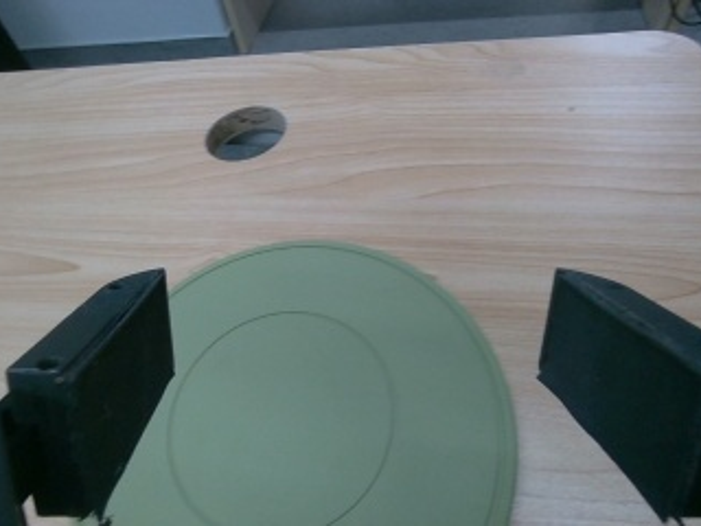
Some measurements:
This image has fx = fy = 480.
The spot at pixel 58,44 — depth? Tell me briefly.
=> From the lens, the spot at pixel 58,44 is about 152.0cm away.
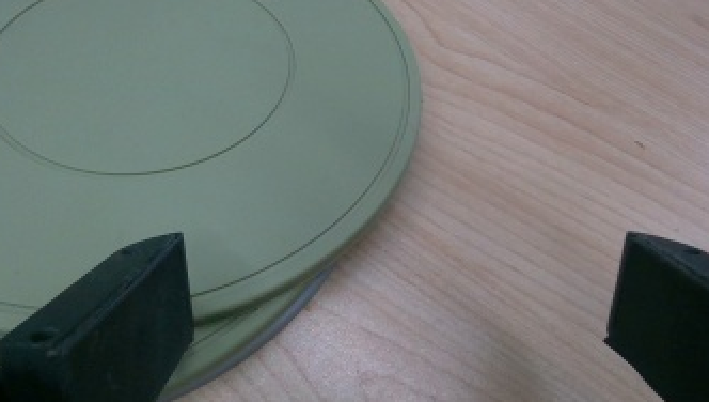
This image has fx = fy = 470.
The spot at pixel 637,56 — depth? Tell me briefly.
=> From the lens, the spot at pixel 637,56 is about 19.0cm away.
